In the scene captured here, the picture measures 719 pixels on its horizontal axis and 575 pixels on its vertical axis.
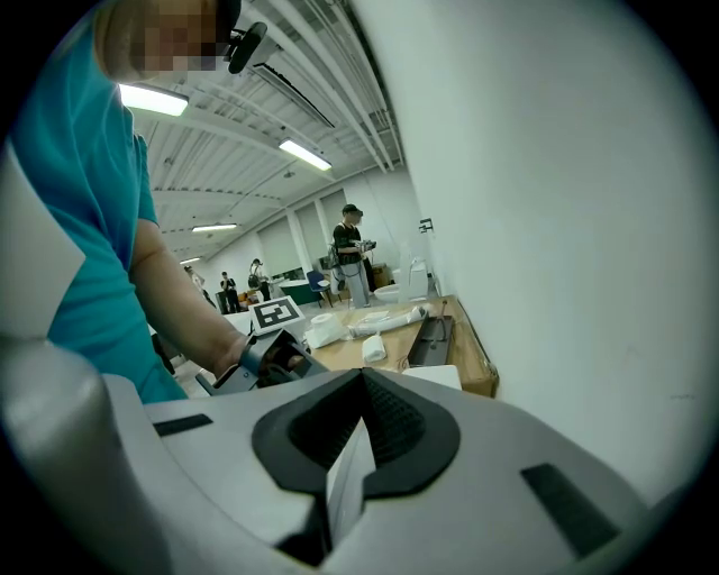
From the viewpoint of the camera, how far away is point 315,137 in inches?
81.19

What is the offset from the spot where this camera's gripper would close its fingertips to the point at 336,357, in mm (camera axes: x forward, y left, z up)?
(493, 93, -211)

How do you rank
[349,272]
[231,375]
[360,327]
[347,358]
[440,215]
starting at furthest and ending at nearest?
1. [349,272]
2. [440,215]
3. [360,327]
4. [347,358]
5. [231,375]

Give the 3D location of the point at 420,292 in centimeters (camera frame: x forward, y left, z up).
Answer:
(190.1, -66.4, -6.5)

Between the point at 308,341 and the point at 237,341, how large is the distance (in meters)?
0.629

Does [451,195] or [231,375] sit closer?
[231,375]

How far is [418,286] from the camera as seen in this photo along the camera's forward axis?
1900 millimetres

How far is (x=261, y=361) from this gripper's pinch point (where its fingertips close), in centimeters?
10.8

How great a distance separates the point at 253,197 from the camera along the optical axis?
3228 mm

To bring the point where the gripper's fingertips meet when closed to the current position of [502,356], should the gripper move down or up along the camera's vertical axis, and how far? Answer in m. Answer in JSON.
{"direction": "down", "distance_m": 0.093}

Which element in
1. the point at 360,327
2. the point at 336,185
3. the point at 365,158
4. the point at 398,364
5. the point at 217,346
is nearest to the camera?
the point at 217,346

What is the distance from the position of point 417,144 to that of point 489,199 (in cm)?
99.9

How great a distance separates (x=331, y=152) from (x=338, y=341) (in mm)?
3348

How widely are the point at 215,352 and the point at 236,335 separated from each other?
35 millimetres

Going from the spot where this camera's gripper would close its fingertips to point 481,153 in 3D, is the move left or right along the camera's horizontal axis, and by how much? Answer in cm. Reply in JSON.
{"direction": "right", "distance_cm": 20.3}

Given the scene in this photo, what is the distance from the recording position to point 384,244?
3.785 m

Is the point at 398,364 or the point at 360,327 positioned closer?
the point at 398,364

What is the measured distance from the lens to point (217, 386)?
0.130 meters

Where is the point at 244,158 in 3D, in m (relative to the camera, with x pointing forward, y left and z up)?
(1.938, 1.848, 1.993)

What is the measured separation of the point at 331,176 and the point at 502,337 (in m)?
4.219

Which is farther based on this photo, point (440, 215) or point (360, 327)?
point (440, 215)

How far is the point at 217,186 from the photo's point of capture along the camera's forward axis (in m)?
2.286

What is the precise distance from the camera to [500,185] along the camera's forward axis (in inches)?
7.34

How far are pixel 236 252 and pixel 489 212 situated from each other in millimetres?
6246

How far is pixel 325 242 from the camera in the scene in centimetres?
434.9

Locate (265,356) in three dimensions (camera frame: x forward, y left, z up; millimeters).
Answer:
(157, 103, -74)

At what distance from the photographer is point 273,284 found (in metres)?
4.594
